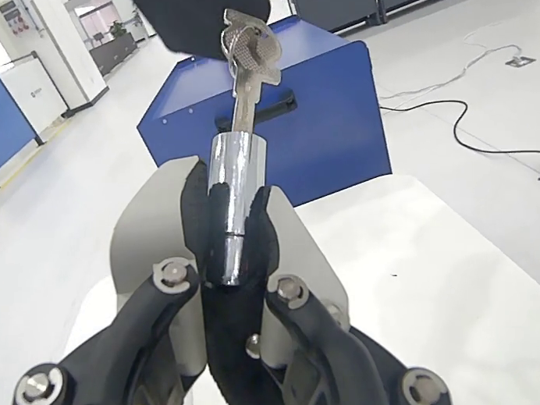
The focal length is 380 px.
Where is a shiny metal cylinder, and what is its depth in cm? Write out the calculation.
Location: (236, 153)
Edges: (232, 285), (238, 131)
Apparent span = sqrt((238 - 232)**2 + (285 - 131)**2) = 154 px
Real span ~ 5.0 cm
Depth = focal length * real span / apparent span = 380 * 5.0 / 154 = 12.3 cm
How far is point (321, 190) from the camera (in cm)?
70.6
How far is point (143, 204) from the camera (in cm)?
10.9
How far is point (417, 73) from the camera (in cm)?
253.3
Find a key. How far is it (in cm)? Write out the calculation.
Location: (253, 52)
Edges: (230, 71), (279, 71)
Apparent span = 279 - 230 = 49 px
Real span ~ 2.0 cm
Depth = focal length * real span / apparent span = 380 * 2.0 / 49 = 15.5 cm
